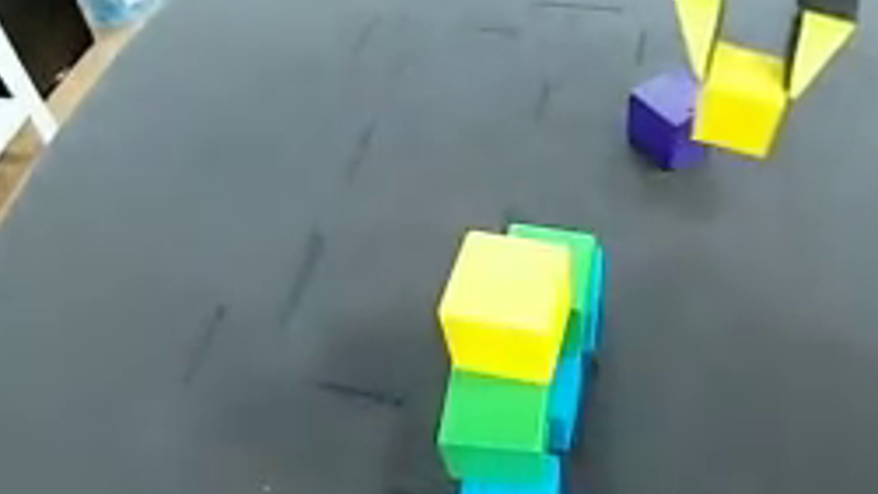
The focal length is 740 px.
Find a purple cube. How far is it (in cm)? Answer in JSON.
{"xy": [659, 124], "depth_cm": 32.7}
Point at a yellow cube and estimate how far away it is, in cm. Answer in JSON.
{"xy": [501, 313], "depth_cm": 19.5}
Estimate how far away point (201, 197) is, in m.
0.34
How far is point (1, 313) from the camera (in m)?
0.31
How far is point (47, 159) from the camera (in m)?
0.37
